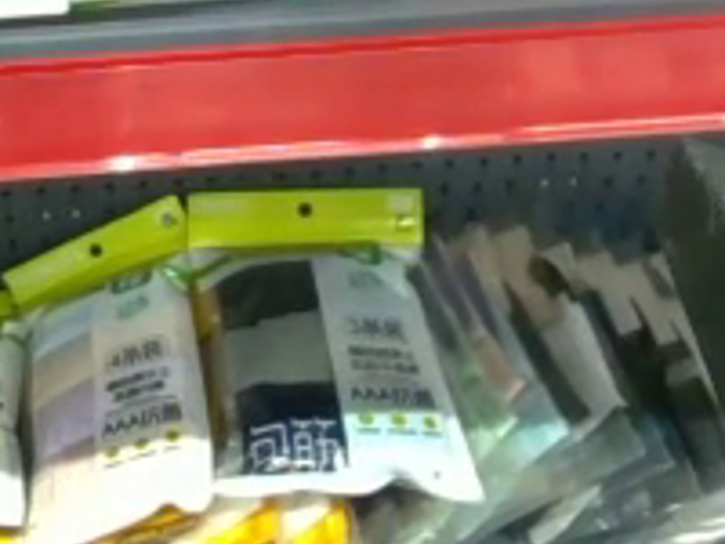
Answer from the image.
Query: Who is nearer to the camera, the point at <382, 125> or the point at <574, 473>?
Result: point at <382, 125>
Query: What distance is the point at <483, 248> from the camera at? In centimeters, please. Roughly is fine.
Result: 87
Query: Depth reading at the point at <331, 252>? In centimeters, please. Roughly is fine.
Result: 80
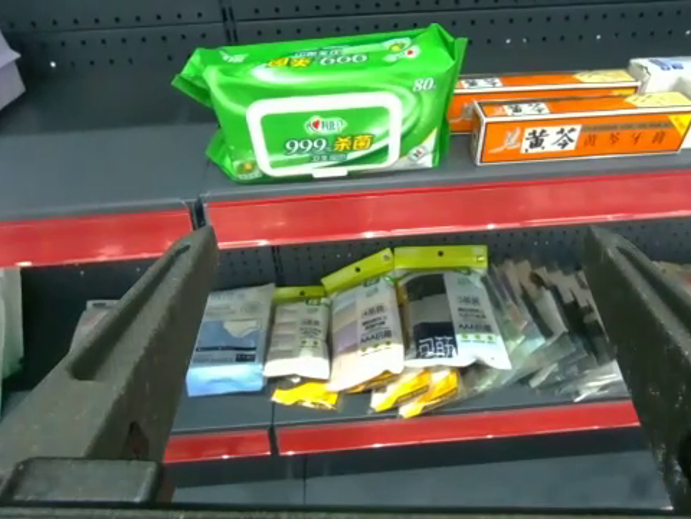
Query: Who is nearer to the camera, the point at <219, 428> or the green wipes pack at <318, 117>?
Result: green wipes pack at <318, 117>
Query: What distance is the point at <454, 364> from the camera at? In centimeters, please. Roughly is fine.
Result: 65
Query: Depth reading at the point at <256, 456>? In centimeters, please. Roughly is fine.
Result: 71
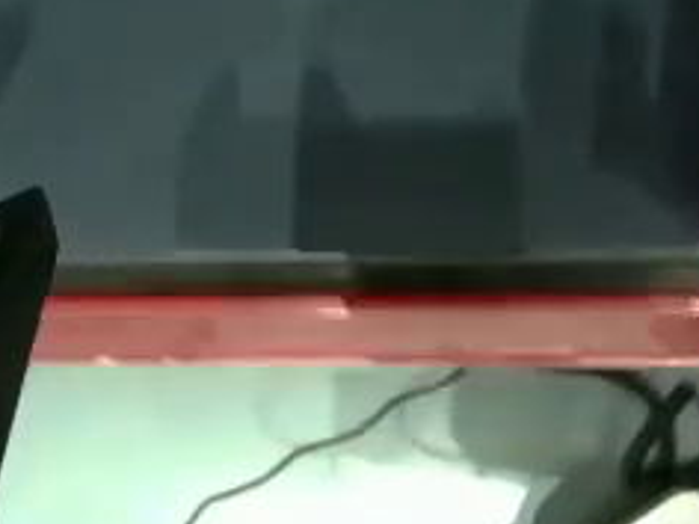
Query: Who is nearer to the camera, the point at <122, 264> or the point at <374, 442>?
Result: point at <122, 264>
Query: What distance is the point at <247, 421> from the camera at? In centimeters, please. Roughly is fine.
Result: 105
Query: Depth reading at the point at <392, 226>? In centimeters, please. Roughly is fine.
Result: 26
